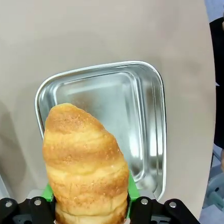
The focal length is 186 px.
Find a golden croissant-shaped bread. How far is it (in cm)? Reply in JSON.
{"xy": [83, 166], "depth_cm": 9.8}
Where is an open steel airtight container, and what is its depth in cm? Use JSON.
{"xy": [142, 110], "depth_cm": 22.5}
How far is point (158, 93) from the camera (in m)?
0.181
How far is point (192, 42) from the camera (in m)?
0.215
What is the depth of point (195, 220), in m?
0.078
